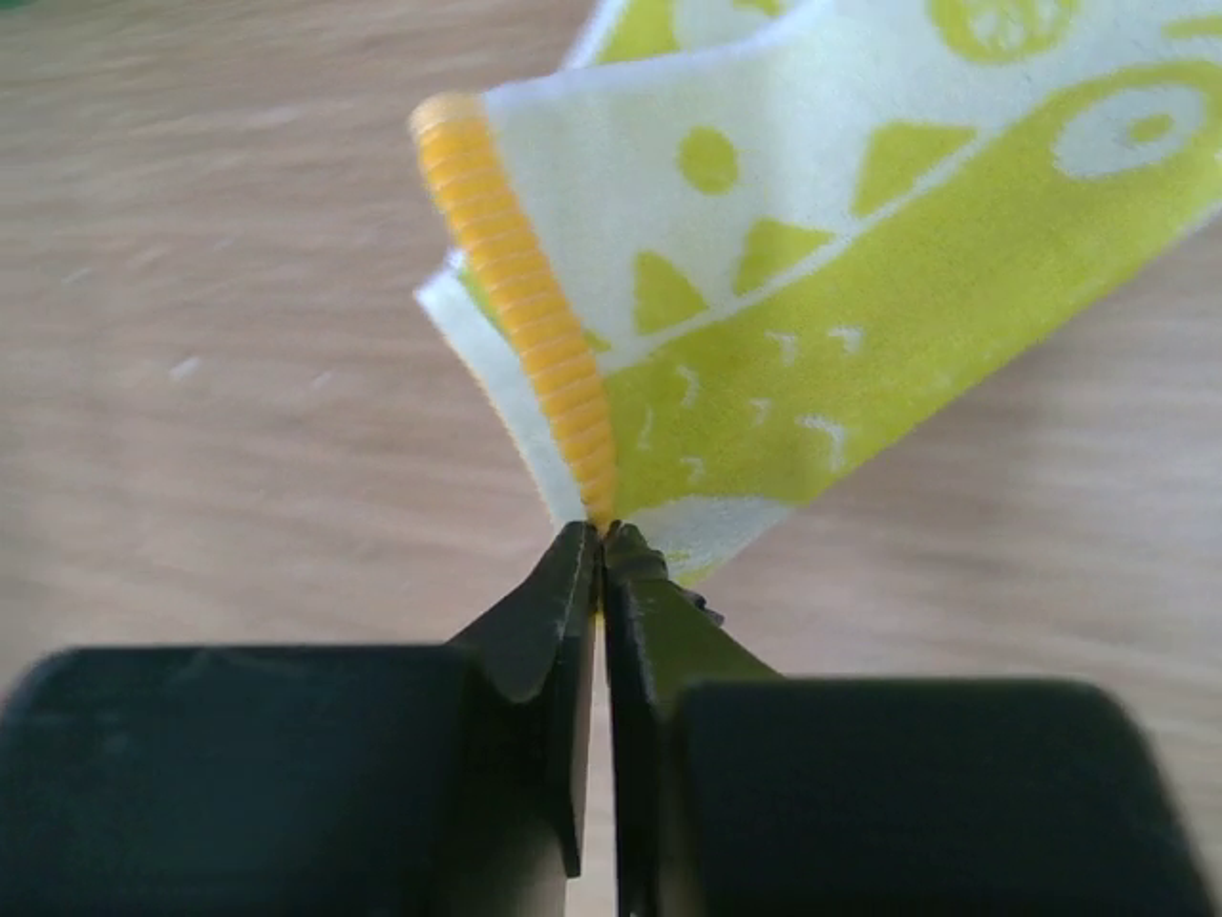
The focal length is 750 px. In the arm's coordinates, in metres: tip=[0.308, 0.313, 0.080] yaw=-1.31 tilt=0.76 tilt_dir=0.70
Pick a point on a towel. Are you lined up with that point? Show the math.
Towel: pixel (749, 249)
Where the gripper would land if lowered straight down: (692, 480)
Offset right in the picture ≈ 0.019 m
Offset up in the picture ≈ 0.060 m
Picture right, in the arm's axes = (cos(yaw), sin(yaw)) = (cos(-1.31), sin(-1.31)) = (0.258, -0.966)
Picture up, in the arm's axes = (-sin(yaw), cos(yaw)) = (0.966, 0.258)
Move = offset right × picture right + offset up × picture up = 0.019 × (0.258, -0.966) + 0.060 × (0.966, 0.258) = (0.063, -0.003) m
Target = tip + move = (0.308, 0.313) + (0.063, -0.003) = (0.371, 0.310) m
Length of the move = √(0.063² + (-0.003)²) = 0.063 m
Lined up (within 0.02 m)? 0.063 ≥ 0.02, so no
